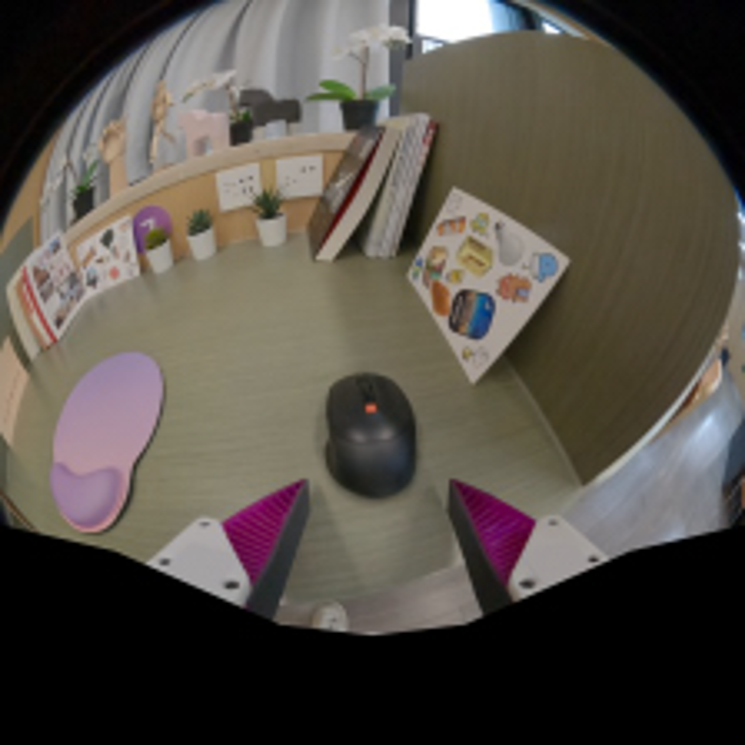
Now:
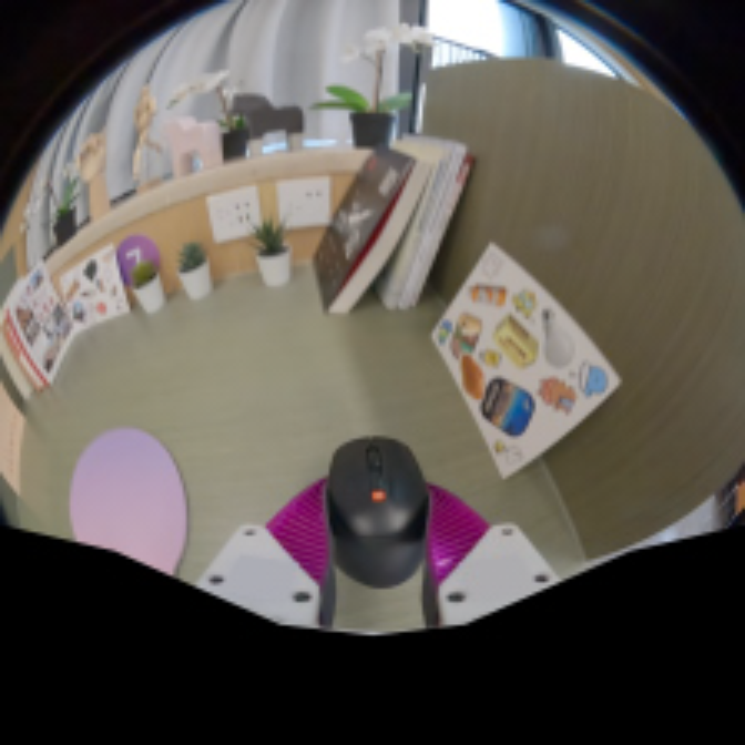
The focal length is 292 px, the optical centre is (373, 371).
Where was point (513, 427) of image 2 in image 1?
[478, 330]
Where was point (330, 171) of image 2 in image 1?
[323, 150]
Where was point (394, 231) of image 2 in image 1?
[371, 185]
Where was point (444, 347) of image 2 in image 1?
[417, 281]
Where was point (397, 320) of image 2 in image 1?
[377, 266]
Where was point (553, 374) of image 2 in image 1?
[508, 271]
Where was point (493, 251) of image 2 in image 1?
[455, 192]
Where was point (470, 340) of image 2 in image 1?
[438, 267]
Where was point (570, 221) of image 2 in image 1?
[506, 147]
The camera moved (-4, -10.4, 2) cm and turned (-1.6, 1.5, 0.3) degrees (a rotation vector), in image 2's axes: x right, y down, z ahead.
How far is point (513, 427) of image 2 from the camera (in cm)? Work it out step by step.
In image 1: (478, 330)
Lens distortion: too large to triangulate
Depth ≈ 25.8 cm
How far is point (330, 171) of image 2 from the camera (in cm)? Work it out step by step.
In image 1: (323, 150)
Lens distortion: too large to triangulate
Depth ≈ 39.3 cm
